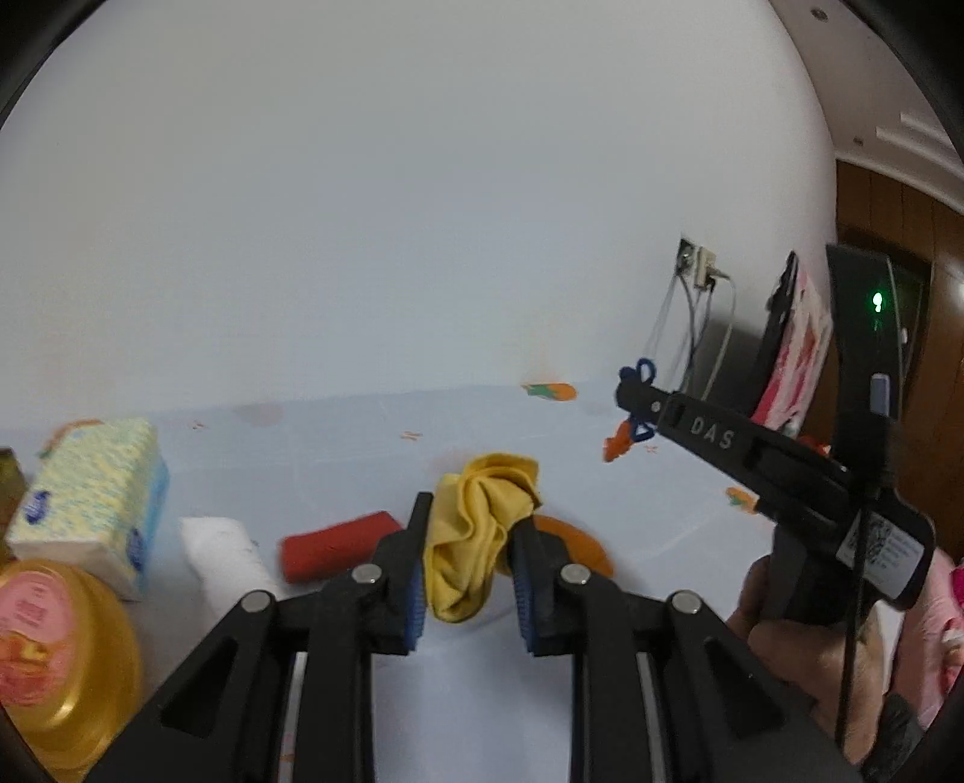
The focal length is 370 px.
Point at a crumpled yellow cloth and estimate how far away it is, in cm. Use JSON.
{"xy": [482, 529], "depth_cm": 9.6}
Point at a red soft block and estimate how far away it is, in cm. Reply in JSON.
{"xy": [338, 544], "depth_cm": 19.6}
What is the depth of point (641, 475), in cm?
34.1
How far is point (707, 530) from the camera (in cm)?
26.8
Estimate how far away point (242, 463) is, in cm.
25.7
